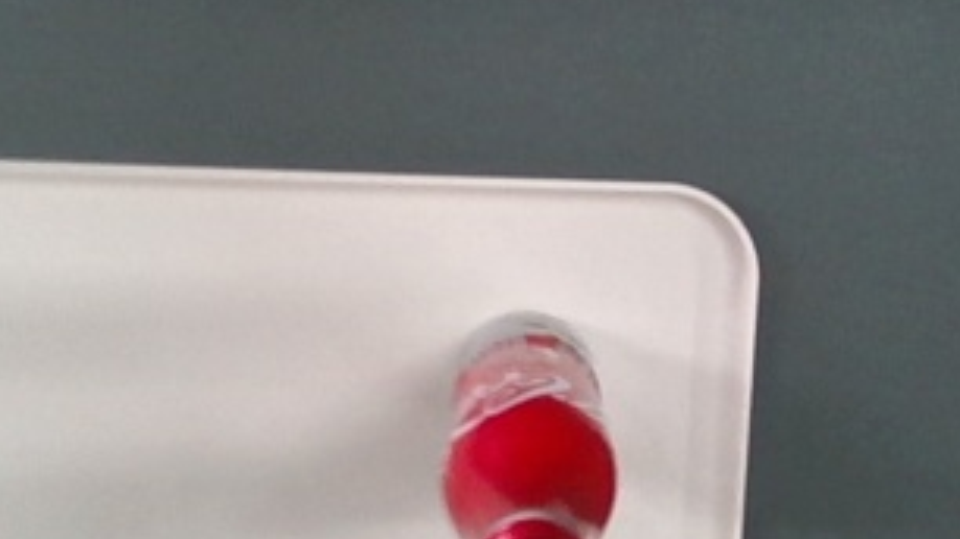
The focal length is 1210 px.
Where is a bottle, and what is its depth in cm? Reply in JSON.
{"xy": [528, 477], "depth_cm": 30.5}
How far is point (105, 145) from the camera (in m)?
0.414
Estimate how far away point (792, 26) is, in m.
0.411
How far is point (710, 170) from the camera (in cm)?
41.8
